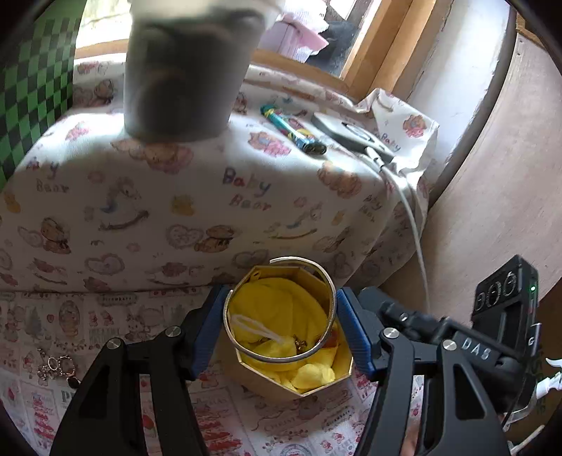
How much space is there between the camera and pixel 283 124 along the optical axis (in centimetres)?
16.5

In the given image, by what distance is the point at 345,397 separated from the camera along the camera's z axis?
167 millimetres

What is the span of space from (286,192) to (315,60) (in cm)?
29.9

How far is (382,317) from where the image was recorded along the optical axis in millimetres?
138

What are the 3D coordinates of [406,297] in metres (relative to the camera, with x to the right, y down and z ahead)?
(0.193, 0.096, 0.279)

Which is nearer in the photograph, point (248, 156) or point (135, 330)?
point (248, 156)

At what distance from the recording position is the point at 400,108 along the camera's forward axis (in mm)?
210

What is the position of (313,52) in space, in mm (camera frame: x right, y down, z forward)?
(56, -306, 264)

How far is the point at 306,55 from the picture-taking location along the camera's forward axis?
11.01 inches

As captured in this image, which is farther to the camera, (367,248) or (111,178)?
(367,248)

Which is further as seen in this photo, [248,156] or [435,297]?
[435,297]

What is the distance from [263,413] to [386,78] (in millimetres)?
426

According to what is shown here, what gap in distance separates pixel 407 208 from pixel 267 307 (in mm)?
156

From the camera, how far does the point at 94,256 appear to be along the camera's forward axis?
0.119 metres

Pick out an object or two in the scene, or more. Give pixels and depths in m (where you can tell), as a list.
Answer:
- yellow-lined box [298,382]: 0.131 m
- silver bangle [279,309]

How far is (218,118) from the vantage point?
117 millimetres

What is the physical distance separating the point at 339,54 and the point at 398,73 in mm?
91

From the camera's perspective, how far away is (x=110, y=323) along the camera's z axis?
13.9 centimetres
